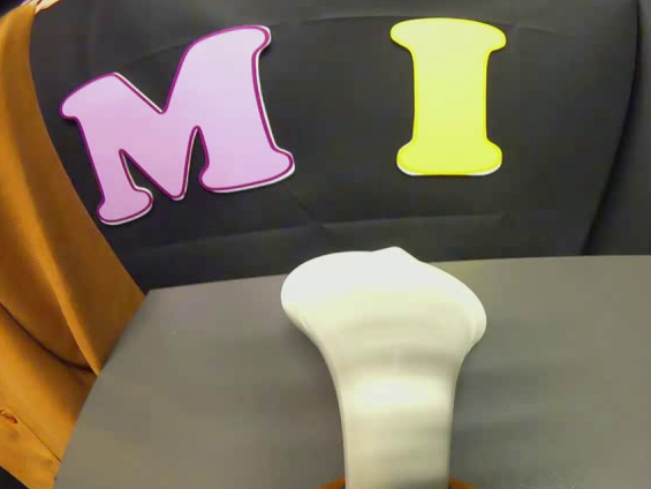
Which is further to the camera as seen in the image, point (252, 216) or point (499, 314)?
point (252, 216)

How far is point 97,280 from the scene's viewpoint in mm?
260

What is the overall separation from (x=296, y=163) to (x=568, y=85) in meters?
0.468

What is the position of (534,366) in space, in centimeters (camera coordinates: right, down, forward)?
(11.6, 7.5, 17.7)

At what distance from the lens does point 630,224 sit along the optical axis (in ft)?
1.812

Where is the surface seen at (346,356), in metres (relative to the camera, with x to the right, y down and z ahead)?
(0.009, 0.061, 0.171)

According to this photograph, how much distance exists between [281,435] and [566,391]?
158 millimetres

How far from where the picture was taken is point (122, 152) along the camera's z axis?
22.47 inches

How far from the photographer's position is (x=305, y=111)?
539 mm

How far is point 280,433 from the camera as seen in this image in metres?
0.175

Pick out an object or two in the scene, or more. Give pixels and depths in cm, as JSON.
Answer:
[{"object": "grey table", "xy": [633, 404], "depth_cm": 13.4}, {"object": "garment steamer", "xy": [386, 359], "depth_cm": 16.3}]

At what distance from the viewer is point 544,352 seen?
0.602ft

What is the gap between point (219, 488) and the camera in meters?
0.149

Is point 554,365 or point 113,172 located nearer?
point 554,365

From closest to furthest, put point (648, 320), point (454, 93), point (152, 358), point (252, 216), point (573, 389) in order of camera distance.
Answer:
point (573, 389)
point (648, 320)
point (152, 358)
point (454, 93)
point (252, 216)

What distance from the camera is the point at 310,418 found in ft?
0.590

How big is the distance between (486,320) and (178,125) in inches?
21.74

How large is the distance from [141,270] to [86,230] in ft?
1.595
